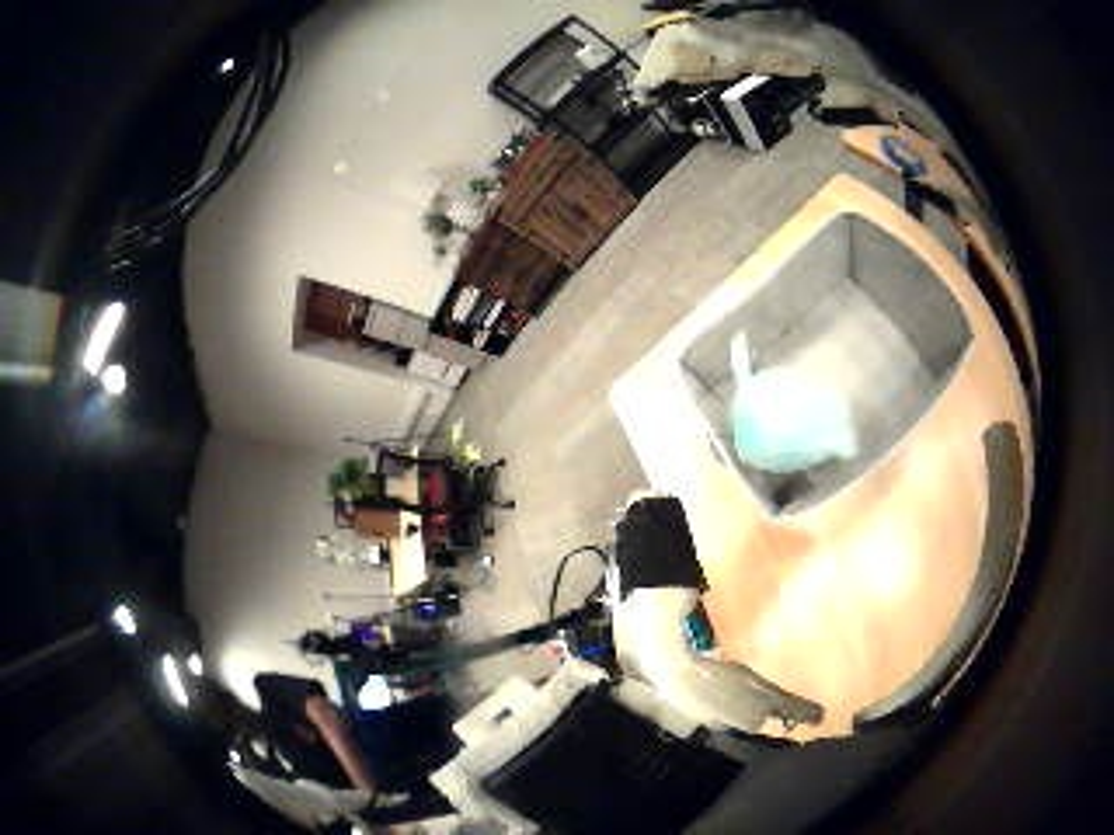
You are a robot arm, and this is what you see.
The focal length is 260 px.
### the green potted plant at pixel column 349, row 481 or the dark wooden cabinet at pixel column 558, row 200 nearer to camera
dark wooden cabinet

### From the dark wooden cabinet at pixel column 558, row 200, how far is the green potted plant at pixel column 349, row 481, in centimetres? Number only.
293

